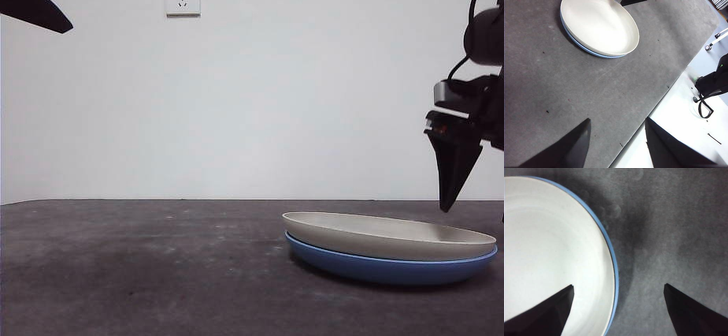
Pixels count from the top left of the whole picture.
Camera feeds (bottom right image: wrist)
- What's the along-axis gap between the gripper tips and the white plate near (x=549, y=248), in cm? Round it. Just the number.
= 6
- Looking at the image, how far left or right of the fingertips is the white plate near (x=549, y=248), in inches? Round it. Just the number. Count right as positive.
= -3
